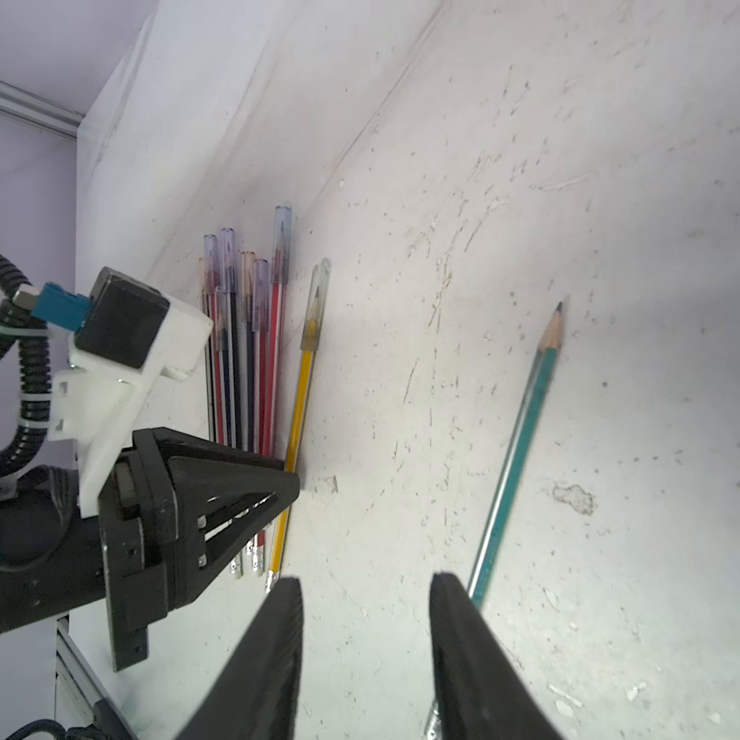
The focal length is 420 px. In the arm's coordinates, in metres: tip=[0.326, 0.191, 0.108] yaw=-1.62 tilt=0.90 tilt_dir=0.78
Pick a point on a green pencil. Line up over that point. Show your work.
Green pencil: at (513, 449)
Going straight down, the gripper lands at: (527, 517)
Error right in the image ≈ -0.003 m
Error up in the image ≈ 0.024 m
Image right, in the arm's axes = (cos(yaw), sin(yaw)) = (cos(-1.62), sin(-1.62)) = (-0.049, -0.999)
Image up, in the arm's axes = (-sin(yaw), cos(yaw)) = (0.999, -0.049)
Move = error right × image right + error up × image up = -0.003 × (-0.049, -0.999) + 0.024 × (0.999, -0.049) = (0.024, 0.002) m
Goal = tip + move = (0.326, 0.191) + (0.024, 0.002) = (0.350, 0.193) m
Distance to move = √(0.024² + 0.002²) = 0.024 m
Lined up to begin with (within 0.02 m)? 0.024 ≥ 0.02, so no
